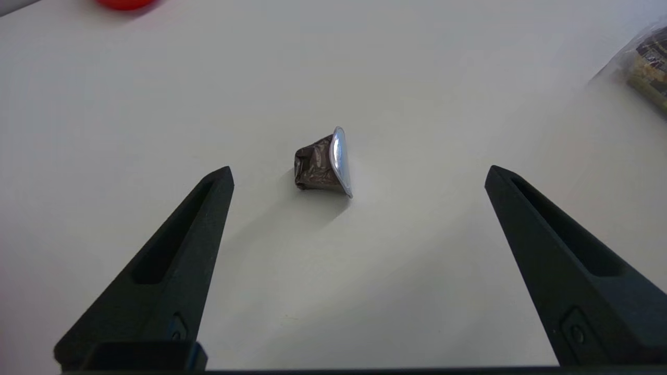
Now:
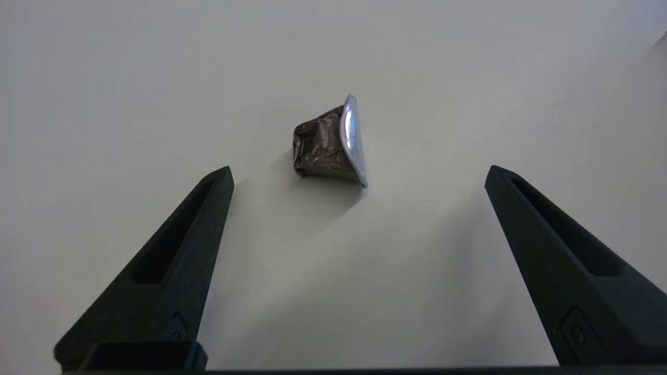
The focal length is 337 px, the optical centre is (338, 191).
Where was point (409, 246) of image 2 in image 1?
[388, 245]
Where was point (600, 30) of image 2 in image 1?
[550, 66]
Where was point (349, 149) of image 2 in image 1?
[336, 168]
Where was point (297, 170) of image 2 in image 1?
[297, 184]
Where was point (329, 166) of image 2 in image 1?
[322, 181]
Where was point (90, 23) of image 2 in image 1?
[129, 68]
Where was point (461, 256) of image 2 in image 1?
[430, 254]
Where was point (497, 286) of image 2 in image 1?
[460, 278]
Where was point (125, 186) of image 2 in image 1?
[159, 199]
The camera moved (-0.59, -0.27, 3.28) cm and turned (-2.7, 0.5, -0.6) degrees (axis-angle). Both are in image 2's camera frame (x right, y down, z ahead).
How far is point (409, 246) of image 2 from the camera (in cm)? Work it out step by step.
Same point in image 1: (388, 245)
Lens distortion: small
Without the rotation = (388, 245) rotated by (2.7, -0.5, 0.6) degrees = (384, 229)
Shift in x = 384 - 409 = -25 px
Pixels from centre = 384 - 338 = 46 px
Depth = (focal length * move right - pixels from centre * move ahead) / shift = (337 * (-0.59) - 46 * 3.28) / (-25) = (-198.83 - 150.88) / (-25) = -349.71 / (-25) = 14.0 cm
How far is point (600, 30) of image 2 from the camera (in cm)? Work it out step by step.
Same point in image 1: (550, 66)
Lens distortion: small
Without the rotation = (550, 66) rotated by (2.7, -0.5, 0.6) degrees = (551, 51)
Shift in x = 551 - 600 = -49 px
Pixels from centre = 551 - 338 = 213 px
Depth = (focal length * move right - pixels from centre * move ahead) / shift = (337 * (-0.59) - 213 * 3.28) / (-49) = (-198.83 - 698.64) / (-49) = -897.47 / (-49) = 18.3 cm
